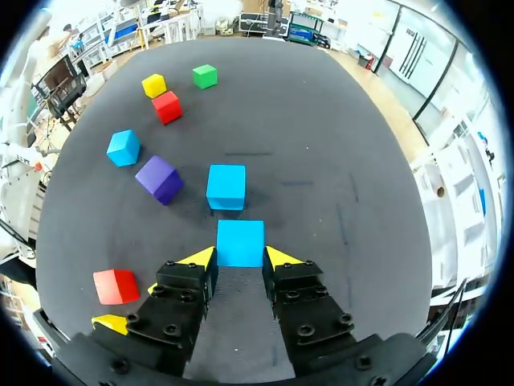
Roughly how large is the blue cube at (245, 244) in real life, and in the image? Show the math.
True size ≈ 2.9 cm
Edges: (217, 244), (264, 244)
Size in the image = 264 - 217 = 47 px
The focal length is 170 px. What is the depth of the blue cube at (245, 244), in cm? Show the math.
Depth = focal length · true size / size in the image = 170 · 2.9 / 47 = 10.5 cm
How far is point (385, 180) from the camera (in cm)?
18.4
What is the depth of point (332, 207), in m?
0.162
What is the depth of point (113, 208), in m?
0.146
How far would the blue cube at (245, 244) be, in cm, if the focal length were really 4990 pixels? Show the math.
Depth = focal length · true size / size in the image = 4990 · 2.9 / 47 = 307.9 cm
